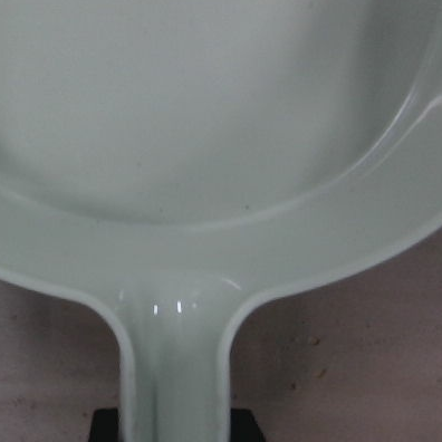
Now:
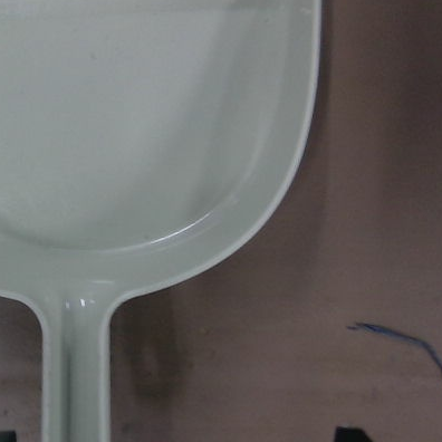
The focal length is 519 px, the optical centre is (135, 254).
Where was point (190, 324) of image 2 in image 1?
[296, 329]
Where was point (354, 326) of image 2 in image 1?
out of view
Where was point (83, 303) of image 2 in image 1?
[179, 307]
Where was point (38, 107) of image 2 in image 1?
[91, 11]
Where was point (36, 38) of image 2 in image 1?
out of view
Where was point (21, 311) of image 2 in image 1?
[61, 310]
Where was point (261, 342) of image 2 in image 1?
[394, 355]
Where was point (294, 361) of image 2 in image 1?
[436, 381]
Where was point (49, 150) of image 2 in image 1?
[106, 76]
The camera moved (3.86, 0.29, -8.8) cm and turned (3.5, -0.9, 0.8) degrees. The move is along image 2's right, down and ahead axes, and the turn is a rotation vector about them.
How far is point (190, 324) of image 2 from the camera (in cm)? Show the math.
In image 1: (296, 329)
Lens distortion: small
Corrected for the turn = (296, 329) rotated by (-3.5, 0.9, -0.8) degrees = (308, 360)
Shift in x = 308 - 190 = 118 px
Pixels from centre = 308 - 135 = 173 px
Depth = (focal length * move right - pixels from centre * move ahead) / shift = (519 * 3.86 - 173 * (-8.8)) / 118 = (2003.34 - (-1522.4)) / 118 = 3525.74 / 118 = 29.9 cm
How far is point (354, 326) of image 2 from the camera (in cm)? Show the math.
In image 1: out of view, so can't triangulate
Depth by eye ≈ 29.4 cm
